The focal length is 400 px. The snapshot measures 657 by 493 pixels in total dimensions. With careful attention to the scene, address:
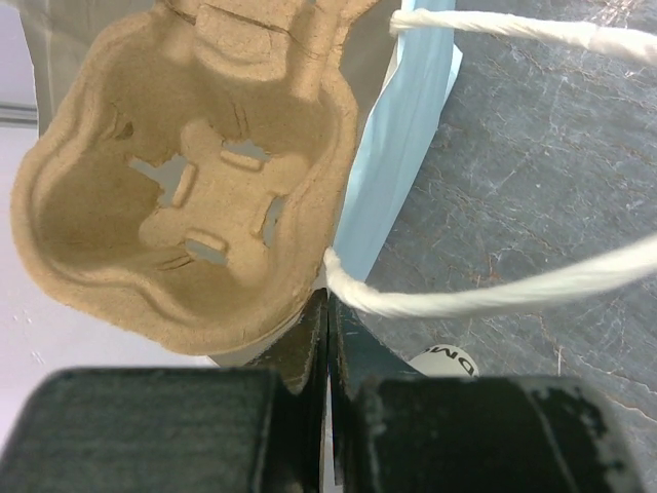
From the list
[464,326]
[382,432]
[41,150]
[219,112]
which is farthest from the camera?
[464,326]

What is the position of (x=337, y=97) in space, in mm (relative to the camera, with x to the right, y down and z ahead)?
(1, -49, 130)

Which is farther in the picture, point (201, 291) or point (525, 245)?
point (525, 245)

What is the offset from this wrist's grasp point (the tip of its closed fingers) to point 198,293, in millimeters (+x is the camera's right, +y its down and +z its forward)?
(-45, -3, -10)

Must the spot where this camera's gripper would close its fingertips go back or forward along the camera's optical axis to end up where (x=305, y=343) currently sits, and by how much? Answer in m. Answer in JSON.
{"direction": "back", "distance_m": 0.056}

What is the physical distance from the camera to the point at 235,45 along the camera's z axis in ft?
0.426

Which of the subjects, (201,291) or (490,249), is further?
(490,249)

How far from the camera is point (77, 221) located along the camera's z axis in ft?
0.447

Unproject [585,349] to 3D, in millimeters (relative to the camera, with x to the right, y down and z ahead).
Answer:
(211, 85, 334)

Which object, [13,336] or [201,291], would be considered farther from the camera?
[13,336]

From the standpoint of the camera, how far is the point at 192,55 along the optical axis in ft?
0.449

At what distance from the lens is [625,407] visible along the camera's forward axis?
326 mm

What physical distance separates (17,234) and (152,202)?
0.155ft

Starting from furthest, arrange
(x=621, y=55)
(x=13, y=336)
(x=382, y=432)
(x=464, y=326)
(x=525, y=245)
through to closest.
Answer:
(x=13, y=336)
(x=464, y=326)
(x=525, y=245)
(x=621, y=55)
(x=382, y=432)

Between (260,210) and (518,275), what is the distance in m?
0.273

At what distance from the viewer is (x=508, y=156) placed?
34.0 centimetres

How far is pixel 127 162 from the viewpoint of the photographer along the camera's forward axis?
0.149 m

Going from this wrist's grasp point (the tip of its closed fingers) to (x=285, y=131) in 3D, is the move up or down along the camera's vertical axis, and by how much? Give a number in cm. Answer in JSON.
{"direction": "up", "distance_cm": 6.2}

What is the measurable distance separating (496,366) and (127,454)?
15.65 inches

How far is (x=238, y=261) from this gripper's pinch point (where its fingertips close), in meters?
0.039

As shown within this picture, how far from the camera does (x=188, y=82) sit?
145 millimetres

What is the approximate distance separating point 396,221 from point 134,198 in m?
0.287

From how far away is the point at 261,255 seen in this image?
0.515ft

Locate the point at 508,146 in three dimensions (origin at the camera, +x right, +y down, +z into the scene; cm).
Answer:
(14.7, -8.6, 33.8)

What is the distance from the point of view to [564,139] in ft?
1.037

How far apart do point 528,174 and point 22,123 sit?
783 millimetres

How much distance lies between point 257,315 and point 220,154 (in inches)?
2.91
